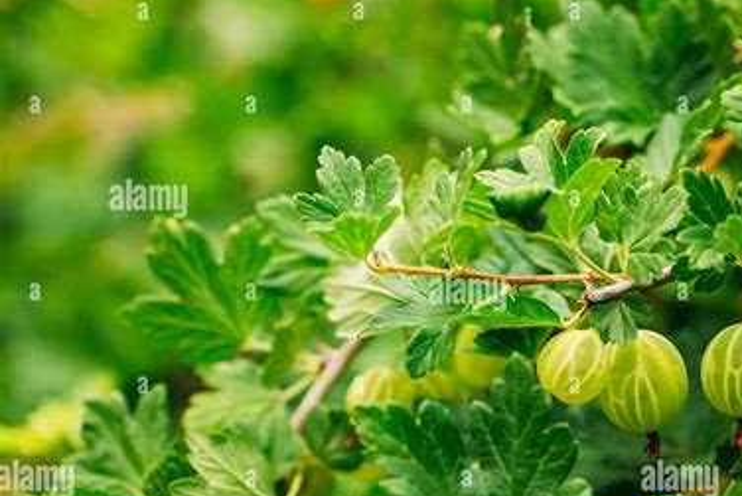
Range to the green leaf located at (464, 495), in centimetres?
38.5
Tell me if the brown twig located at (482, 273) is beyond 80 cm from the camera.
no
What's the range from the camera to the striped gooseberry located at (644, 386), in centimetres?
37.2
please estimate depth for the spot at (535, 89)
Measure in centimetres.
44.2
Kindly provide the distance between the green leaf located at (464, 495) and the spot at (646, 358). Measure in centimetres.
4.5
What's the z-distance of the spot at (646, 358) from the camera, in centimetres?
37.3
